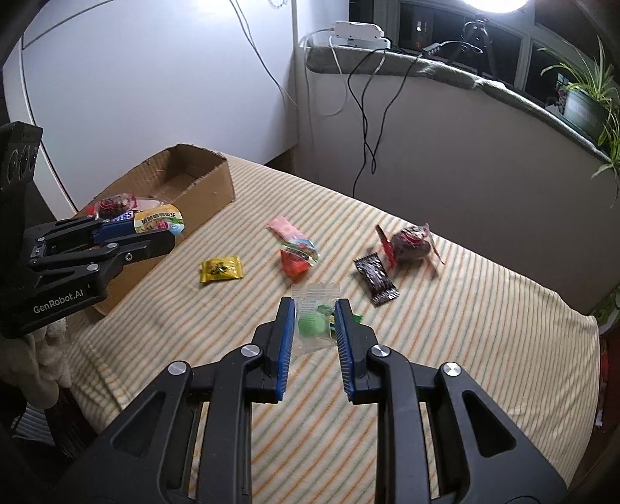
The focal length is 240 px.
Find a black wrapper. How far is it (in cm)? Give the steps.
Location: (375, 279)
Edges: (365, 255), (388, 302)
Apparent size = sqrt((388 - 365)^2 + (302 - 255)^2) = 52 px
Physical size ≈ 5.3 cm
Depth = focal length * physical size / apparent size = 240 * 5.3 / 52 = 24.5 cm
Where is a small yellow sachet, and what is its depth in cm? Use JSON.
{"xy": [221, 269], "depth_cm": 23.6}
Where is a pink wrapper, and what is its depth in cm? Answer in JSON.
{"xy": [285, 228], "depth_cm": 27.9}
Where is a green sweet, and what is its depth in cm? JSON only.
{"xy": [314, 322], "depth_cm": 11.5}
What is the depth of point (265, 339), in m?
0.087
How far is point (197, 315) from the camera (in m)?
0.209
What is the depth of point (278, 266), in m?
0.249
